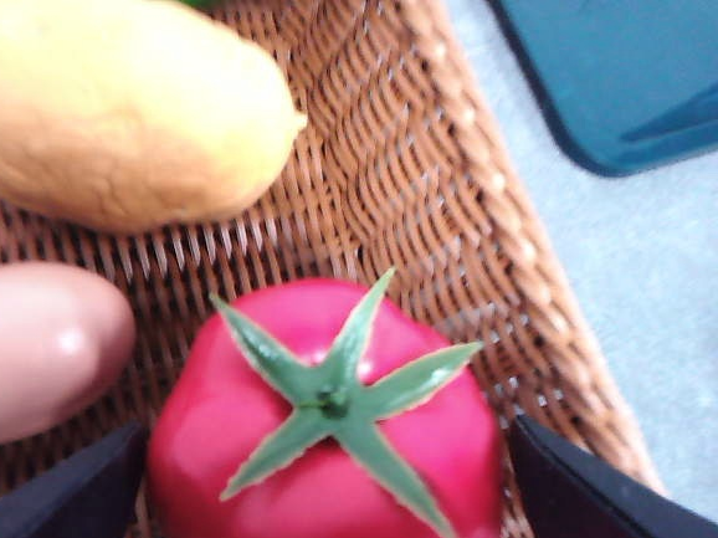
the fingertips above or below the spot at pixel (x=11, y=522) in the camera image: above
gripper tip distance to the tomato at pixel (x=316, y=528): 2.4 centimeters
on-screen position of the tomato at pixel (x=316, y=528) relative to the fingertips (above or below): below
